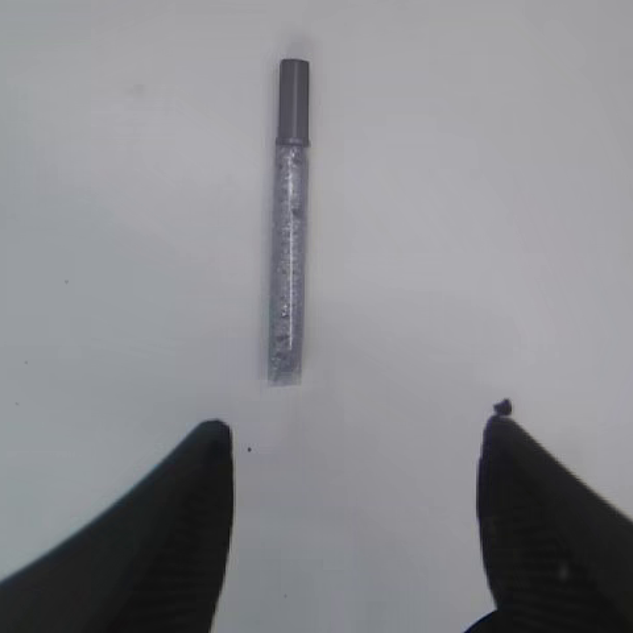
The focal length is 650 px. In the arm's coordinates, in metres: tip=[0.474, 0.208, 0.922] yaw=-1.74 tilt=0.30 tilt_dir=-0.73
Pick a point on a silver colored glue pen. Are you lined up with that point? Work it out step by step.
Silver colored glue pen: pixel (293, 128)
Going straight down, the gripper lands at: (295, 340)
Error right in the picture ≈ -0.001 m
Error up in the picture ≈ 0.084 m
Picture right, in the arm's axes = (cos(yaw), sin(yaw)) = (cos(-1.74), sin(-1.74)) = (-0.168, -0.986)
Picture up, in the arm's axes = (-sin(yaw), cos(yaw)) = (0.986, -0.168)
Move = error right × picture right + error up × picture up = -0.001 × (-0.168, -0.986) + 0.084 × (0.986, -0.168) = (0.083, -0.013) m
Goal = tip + move = (0.474, 0.208) + (0.083, -0.013) = (0.557, 0.195) m
Length of the move = √(0.083² + (-0.013)²) = 0.084 m
Lined up (within 0.02 m)? 0.084 ≥ 0.02, so no
